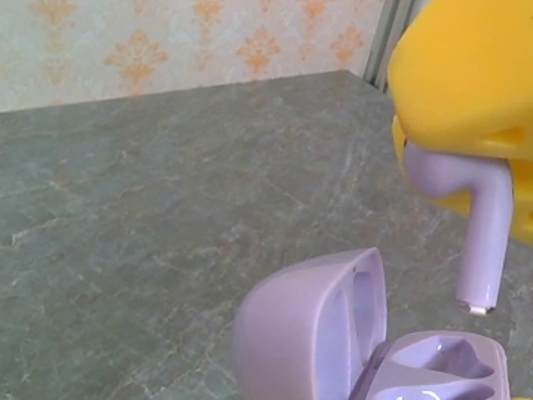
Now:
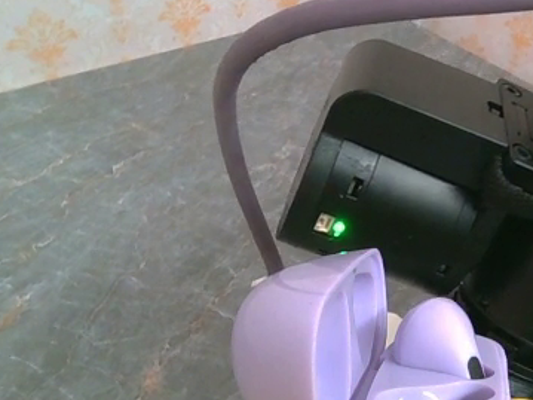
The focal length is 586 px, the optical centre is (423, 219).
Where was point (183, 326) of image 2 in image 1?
out of view
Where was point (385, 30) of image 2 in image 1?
[359, 102]
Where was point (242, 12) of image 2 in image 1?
[204, 66]
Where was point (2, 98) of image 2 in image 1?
out of view
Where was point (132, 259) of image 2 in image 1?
[13, 366]
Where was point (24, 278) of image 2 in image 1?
out of view
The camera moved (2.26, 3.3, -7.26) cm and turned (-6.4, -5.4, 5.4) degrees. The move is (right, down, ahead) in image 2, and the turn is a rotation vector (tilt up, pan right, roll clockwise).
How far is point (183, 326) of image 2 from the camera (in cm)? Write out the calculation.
Match in image 1: out of view, so can't triangulate
Depth ≈ 37.3 cm
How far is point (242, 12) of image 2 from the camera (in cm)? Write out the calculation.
Match in image 1: (204, 66)
Lens distortion: small
Corrected for the turn = (204, 66) rotated by (6.4, 5.4, -5.4) degrees = (242, 19)
Parallax in y = 19 - 12 = 7 px, too small to triangulate
Depth ≈ 68.5 cm
